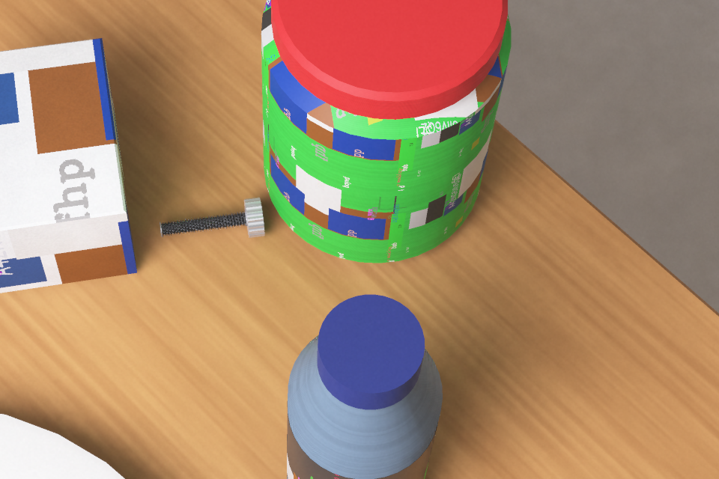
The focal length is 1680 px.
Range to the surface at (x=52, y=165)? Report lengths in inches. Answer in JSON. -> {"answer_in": 22.7}
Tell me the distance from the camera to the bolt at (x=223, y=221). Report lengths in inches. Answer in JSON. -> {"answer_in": 24.2}
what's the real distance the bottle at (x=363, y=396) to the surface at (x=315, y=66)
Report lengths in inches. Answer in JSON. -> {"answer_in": 4.4}
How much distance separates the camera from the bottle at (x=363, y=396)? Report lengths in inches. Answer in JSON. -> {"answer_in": 18.4}
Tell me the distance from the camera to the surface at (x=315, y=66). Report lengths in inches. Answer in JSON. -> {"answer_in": 20.4}
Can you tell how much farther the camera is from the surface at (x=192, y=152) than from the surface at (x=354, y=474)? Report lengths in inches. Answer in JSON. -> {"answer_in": 5.3}
